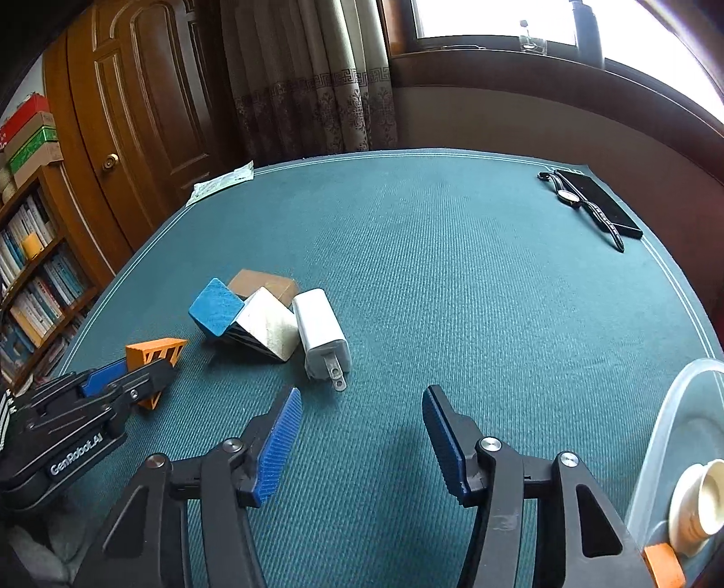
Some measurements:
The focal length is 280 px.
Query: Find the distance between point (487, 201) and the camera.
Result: 26.7 centimeters
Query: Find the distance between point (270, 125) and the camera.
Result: 77.8 centimeters
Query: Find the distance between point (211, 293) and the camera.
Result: 15.5 centimeters
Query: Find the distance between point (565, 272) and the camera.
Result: 18.2 centimeters
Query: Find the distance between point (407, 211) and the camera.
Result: 26.8 centimeters
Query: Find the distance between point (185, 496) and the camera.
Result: 6.1 centimeters
